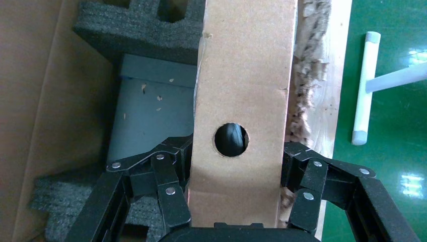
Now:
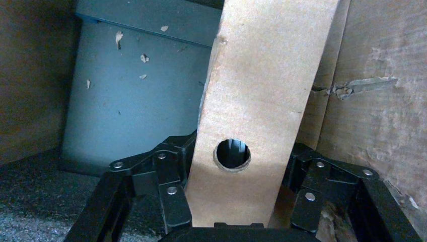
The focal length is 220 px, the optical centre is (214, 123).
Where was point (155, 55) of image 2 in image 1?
[166, 96]
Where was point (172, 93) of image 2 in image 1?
[177, 118]
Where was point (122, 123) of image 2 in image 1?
[146, 140]
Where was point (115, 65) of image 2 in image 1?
[141, 103]
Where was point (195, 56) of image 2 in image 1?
[190, 94]
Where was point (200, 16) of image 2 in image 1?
[192, 71]
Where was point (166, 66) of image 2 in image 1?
[173, 102]
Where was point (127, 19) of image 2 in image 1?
[148, 76]
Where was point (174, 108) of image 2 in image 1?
[179, 128]
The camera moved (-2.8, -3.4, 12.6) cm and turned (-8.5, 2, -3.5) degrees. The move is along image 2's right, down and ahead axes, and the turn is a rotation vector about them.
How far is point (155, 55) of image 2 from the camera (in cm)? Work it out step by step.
In image 1: (166, 96)
Lens distortion: small
Without the rotation = (166, 96) rotated by (8.5, -2, 3.5) degrees = (159, 58)
Parallax in x = 159 - 155 = 4 px, too small to triangulate
Depth by eye ≈ 22.5 cm
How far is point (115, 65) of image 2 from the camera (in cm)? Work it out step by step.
In image 1: (141, 103)
Lens distortion: small
Without the rotation = (141, 103) rotated by (8.5, -2, 3.5) degrees = (133, 64)
Parallax in x = 133 - 115 = 18 px
Pixels from centre = 133 - 214 = -81 px
Depth = (focal length * move right - pixels from centre * move ahead) / parallax = (220 * (-2.8) - (-81) * 12.6) / 18 = (-616 - (-1020.6)) / 18 = 404.6 / 18 = 22.5 cm
